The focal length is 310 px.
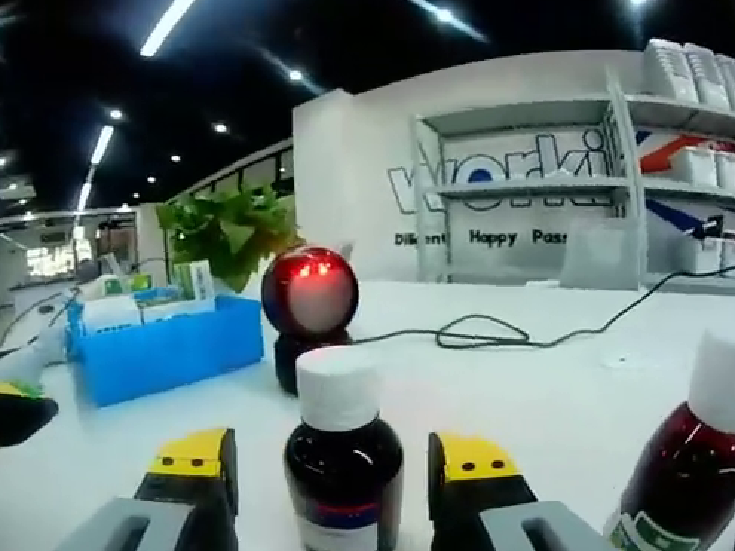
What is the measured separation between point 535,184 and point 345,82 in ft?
7.287

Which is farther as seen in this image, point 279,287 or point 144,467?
point 279,287

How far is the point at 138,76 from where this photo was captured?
6.585 feet

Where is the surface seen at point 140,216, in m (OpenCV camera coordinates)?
(-4.489, -1.235, 5.012)

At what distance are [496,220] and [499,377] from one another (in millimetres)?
2318

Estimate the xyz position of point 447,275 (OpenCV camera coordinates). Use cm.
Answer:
(65.6, -0.2, 252.0)

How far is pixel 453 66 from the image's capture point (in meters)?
2.289

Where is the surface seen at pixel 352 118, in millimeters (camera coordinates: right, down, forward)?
(-125, -1598, 2914)

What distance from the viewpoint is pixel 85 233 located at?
405.8 centimetres

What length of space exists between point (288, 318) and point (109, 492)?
8.11 inches

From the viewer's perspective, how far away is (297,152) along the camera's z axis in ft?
10.776

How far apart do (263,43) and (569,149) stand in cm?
267.6

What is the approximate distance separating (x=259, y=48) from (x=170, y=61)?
34.18 inches

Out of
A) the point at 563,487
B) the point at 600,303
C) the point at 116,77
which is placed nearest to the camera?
the point at 563,487

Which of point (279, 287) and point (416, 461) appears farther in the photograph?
point (279, 287)

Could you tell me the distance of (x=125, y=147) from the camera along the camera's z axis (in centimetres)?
336.1

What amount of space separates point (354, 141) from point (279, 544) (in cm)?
318.3

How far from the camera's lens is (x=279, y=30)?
196.3cm

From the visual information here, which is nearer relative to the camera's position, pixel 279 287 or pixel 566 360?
pixel 279 287

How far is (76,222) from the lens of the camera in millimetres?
3891

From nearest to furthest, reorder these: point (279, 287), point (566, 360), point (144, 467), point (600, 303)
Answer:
point (144, 467)
point (279, 287)
point (566, 360)
point (600, 303)

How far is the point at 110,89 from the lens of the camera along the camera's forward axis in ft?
6.557

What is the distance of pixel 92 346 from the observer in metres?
0.205
